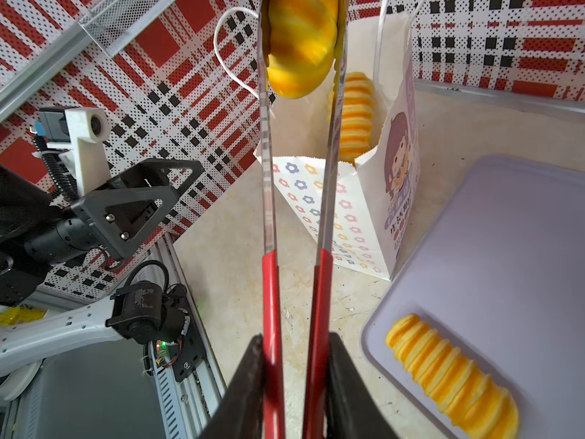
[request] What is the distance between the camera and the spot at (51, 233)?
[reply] Depth: 285 mm.
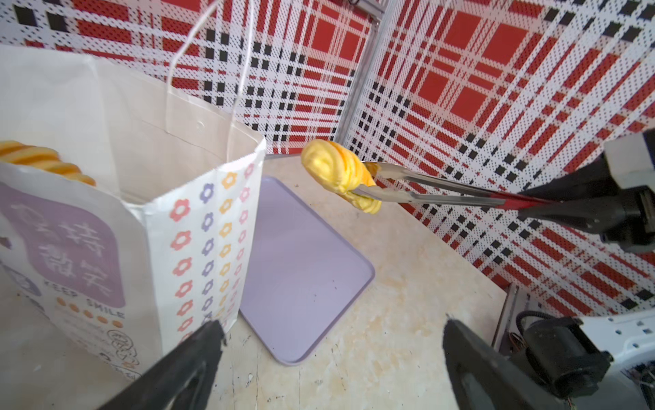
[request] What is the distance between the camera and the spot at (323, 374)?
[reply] Depth: 331 mm.
